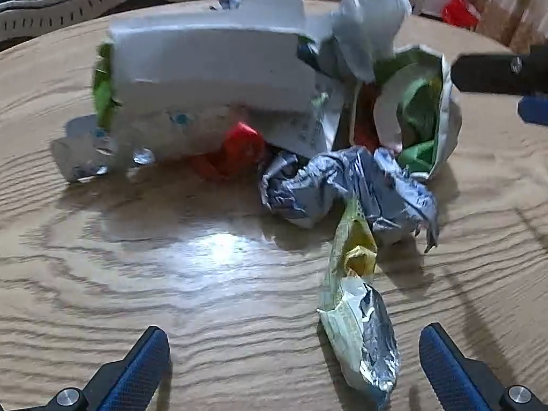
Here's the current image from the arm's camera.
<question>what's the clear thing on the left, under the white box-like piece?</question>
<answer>It looks like a clear plastic bottle lying on its side.</answer>
<question>Find the true width of the foil snack wrapper located at (359, 330).</question>
<answer>Approximately 25 mm</answer>
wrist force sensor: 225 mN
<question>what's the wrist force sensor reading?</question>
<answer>The wrist force sensor reads 225 mN.</answer>
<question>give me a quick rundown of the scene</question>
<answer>A pile of rubbish, mostly crumpled wrappers and packaging, sits on a wood-grain surface. One twisted wrapper lies nearest the camera, between the two gripper fingertips at the bottom of the frame. Light is reflecting off the surface near the middle.</answer>
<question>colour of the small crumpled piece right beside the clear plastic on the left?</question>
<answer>Bright red</answer>
